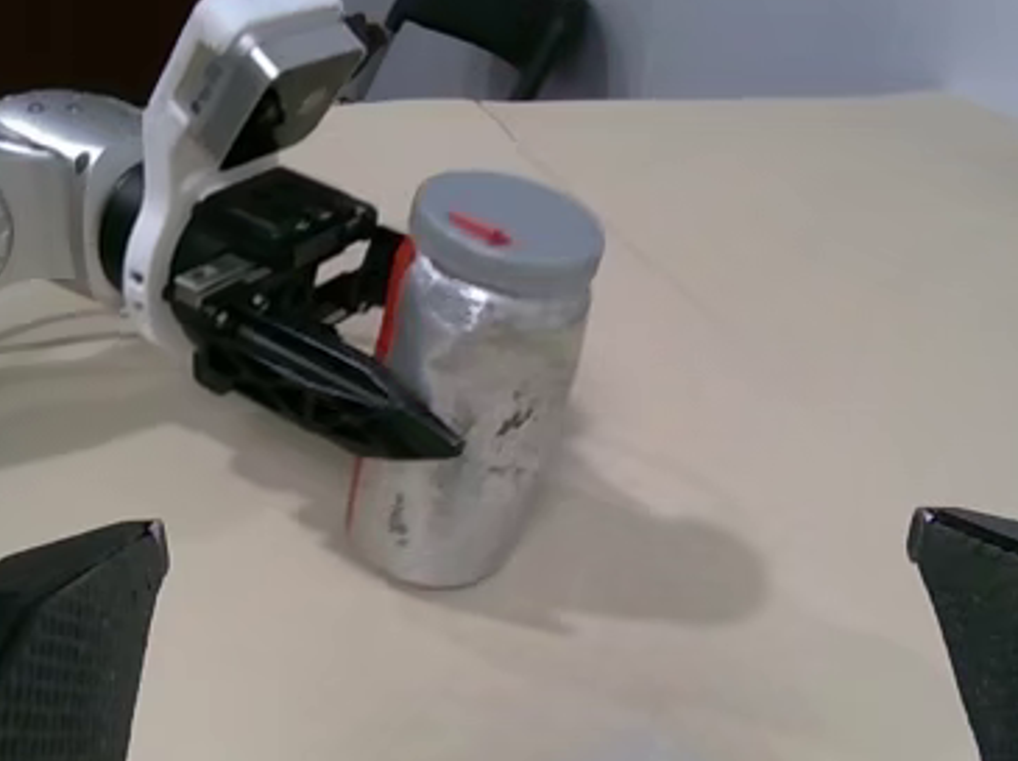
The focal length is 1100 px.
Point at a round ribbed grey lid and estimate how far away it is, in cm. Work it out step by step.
Pixel: (506, 232)
Edge pixels: (417, 203), (597, 263)
Apparent size = √((597 − 417)² + (263 − 203)²) = 190 px
Actual size ≈ 5.0 cm
Distance from the camera = focal length × actual size / apparent size = 1100 × 5.0 / 190 = 28.9 cm
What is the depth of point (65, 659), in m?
0.08
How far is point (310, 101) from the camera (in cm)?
30.4
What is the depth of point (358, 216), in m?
0.34
